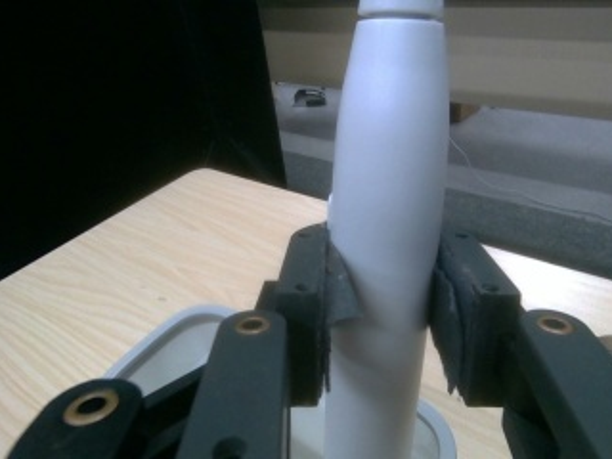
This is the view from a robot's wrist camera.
Give me the range from the camera to the spot at (601, 20). Give it in meters.
Answer:
about 1.06m
Give me the range from the camera to the spot at (104, 31). Give it in meters.
Answer:
about 0.90m
Give me the range from the camera to the spot at (109, 171). Give it in meters.
Answer:
about 0.98m
